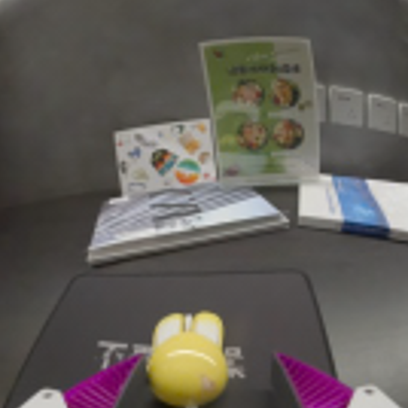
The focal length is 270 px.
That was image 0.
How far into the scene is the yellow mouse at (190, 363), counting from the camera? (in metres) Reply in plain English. Measured from the camera, the yellow mouse at (190, 363) is 0.148 metres away.
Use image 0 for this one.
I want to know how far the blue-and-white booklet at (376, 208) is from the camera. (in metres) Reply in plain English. Looking through the camera, the blue-and-white booklet at (376, 208) is about 0.401 metres away.
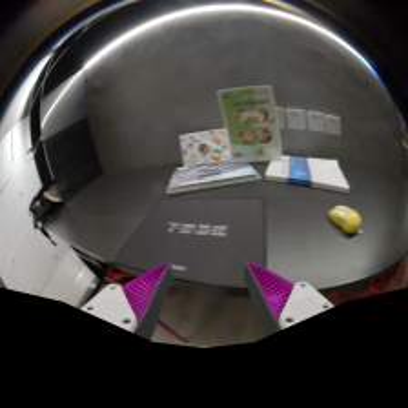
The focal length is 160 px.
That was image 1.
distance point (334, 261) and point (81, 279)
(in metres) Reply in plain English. The distance of point (334, 261) from point (81, 279) is about 1.938 metres.
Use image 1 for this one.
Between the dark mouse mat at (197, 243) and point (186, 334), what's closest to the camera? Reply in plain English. Weighing the dark mouse mat at (197, 243) against point (186, 334) for camera distance, the nearer is the dark mouse mat at (197, 243).
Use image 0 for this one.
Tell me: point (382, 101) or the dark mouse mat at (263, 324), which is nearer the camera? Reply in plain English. Between point (382, 101) and the dark mouse mat at (263, 324), the one closer to the camera is the dark mouse mat at (263, 324).
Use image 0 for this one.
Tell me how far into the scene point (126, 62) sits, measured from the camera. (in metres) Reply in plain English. Looking through the camera, point (126, 62) is about 0.536 metres away.
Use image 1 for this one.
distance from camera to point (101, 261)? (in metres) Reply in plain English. The photo places point (101, 261) at a depth of 0.308 metres.
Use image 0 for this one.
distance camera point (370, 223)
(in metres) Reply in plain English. Point (370, 223) is at a depth of 0.357 metres.
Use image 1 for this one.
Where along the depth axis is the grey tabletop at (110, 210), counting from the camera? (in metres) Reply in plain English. Relative to the camera, the grey tabletop at (110, 210) sits at a depth of 0.483 metres.
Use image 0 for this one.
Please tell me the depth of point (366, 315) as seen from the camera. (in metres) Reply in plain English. Along the camera's viewing axis, point (366, 315) is 0.223 metres out.
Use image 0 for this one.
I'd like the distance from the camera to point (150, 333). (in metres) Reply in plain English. The distance from the camera to point (150, 333) comes out to 0.229 metres.
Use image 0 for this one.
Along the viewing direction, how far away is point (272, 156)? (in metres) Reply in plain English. From the lens, point (272, 156) is about 0.524 metres away.
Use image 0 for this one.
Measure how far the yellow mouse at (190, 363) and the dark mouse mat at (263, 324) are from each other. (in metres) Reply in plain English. In the real scene, the yellow mouse at (190, 363) and the dark mouse mat at (263, 324) are separated by 0.106 metres, point to point.
